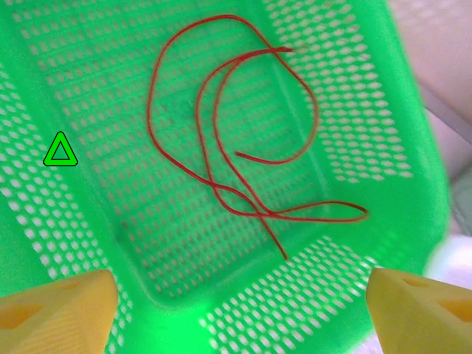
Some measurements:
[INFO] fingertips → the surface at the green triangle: 17.2 cm.
